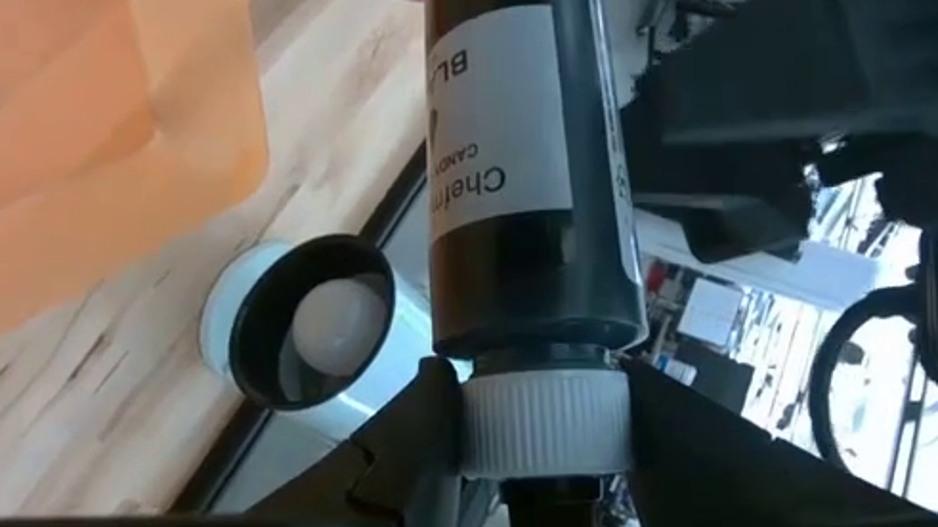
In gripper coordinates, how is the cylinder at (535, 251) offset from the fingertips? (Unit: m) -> Left 0.002 m, up 0.026 m, back 0.005 m
